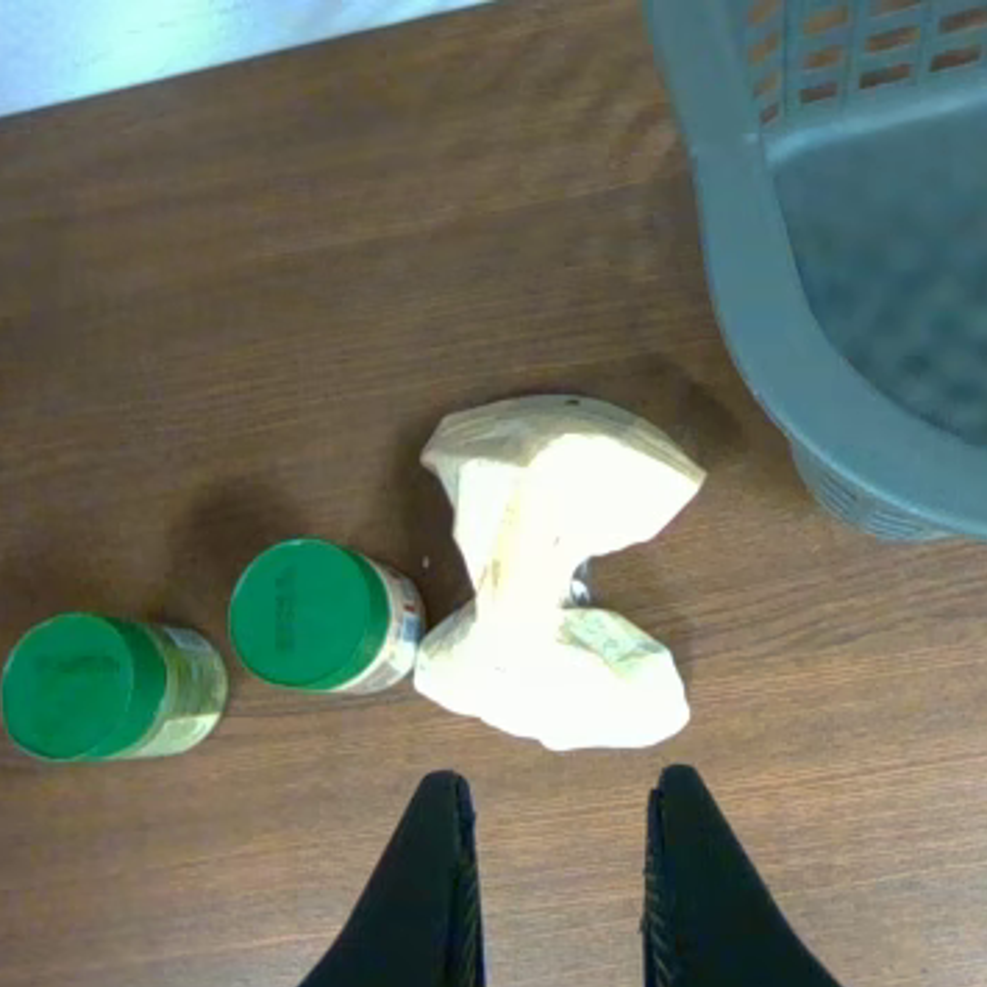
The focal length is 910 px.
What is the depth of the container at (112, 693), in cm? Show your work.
Actual size ~ 6.2 cm
Edge pixels: (113, 618), (113, 757)
Size in the image = 757 - 618 = 139 px
Depth = focal length * actual size / size in the image = 910 * 6.2 / 139 = 40.6 cm
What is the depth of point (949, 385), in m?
0.442
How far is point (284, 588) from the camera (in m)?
0.397
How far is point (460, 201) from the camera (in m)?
0.527
